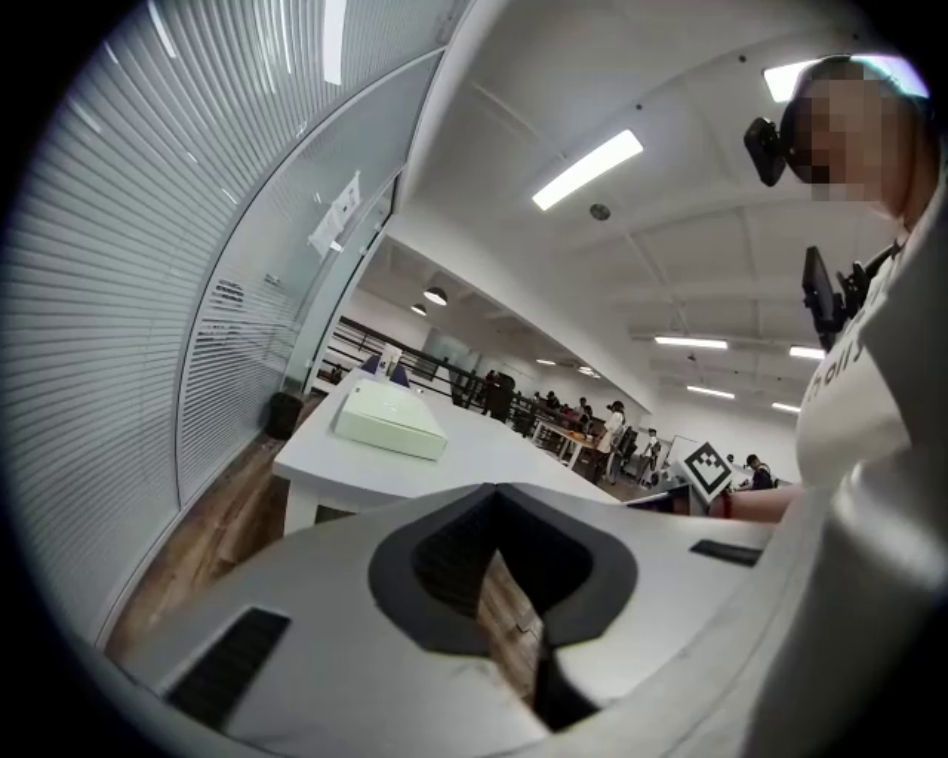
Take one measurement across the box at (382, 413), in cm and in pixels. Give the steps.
Real span ≈ 24.6 cm
Endpoints: (344, 403), (443, 431)
Span in pixels = sqrt((443 - 344)^2 + (431 - 403)^2) = 103 px
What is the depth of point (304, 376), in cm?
206.1
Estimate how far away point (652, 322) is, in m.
3.498
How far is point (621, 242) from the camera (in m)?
2.344
